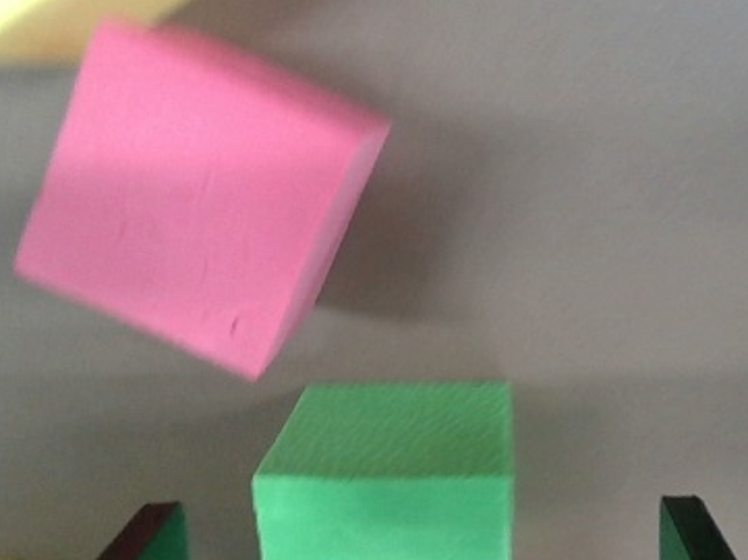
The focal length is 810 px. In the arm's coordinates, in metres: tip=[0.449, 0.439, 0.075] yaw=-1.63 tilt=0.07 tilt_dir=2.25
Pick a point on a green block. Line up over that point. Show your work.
Green block: at (390, 538)
Going straight down, the gripper lands at: (432, 475)
Offset right in the picture ~ -0.009 m
Offset up in the picture ~ -0.014 m
Picture right, in the arm's axes = (cos(yaw), sin(yaw)) = (cos(-1.63), sin(-1.63)) = (-0.059, -0.998)
Picture up, in the arm's axes = (-sin(yaw), cos(yaw)) = (0.998, -0.059)
Move = offset right * picture right + offset up * picture up = -0.009 * (-0.059, -0.998) + (-0.014) * (0.998, -0.059) = (-0.013, 0.010) m
New position = tip + move = (0.449, 0.439) + (-0.013, 0.010) = (0.436, 0.449) m
Distance to move = sqrt((-0.013)**2 + 0.010**2) = 0.016 m
Lined up before moving (within 0.02 m)? 0.016 < 0.02, so yes
